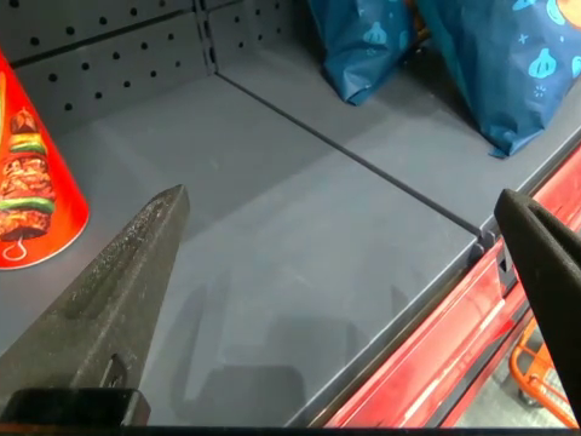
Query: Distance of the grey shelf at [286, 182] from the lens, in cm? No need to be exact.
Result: 26 centimeters
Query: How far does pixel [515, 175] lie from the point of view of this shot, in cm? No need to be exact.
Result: 25 centimeters
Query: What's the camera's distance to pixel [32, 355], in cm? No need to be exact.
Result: 7 centimeters
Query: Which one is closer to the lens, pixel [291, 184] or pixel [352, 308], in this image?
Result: Pixel [352, 308]
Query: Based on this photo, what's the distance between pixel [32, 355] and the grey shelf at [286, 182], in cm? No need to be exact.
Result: 20 centimeters
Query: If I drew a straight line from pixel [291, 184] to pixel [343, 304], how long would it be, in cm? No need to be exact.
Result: 9 centimeters
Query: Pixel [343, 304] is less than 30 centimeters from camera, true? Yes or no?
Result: Yes
